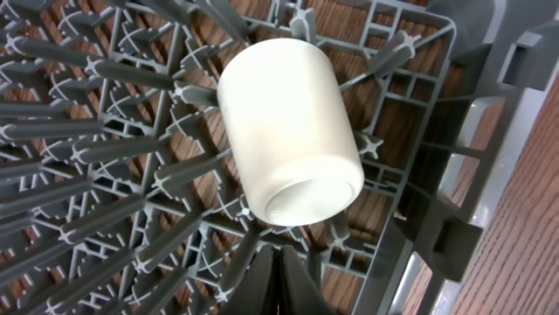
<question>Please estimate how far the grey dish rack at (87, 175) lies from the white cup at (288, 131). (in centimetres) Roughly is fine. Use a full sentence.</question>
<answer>The segment joining the grey dish rack at (87, 175) and the white cup at (288, 131) has a length of 21cm.</answer>
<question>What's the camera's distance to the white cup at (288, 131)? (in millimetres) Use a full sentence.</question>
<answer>Measured from the camera, the white cup at (288, 131) is 125mm away.</answer>
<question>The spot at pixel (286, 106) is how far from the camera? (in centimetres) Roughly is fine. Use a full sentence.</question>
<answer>Looking through the camera, the spot at pixel (286, 106) is about 13cm away.</answer>
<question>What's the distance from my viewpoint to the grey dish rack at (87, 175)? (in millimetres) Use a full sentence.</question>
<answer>Along the camera's viewing axis, the grey dish rack at (87, 175) is 248mm out.</answer>
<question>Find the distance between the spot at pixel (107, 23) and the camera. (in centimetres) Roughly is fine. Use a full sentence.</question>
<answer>Measured from the camera, the spot at pixel (107, 23) is 23cm away.</answer>
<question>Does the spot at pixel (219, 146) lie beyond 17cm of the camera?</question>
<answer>yes</answer>
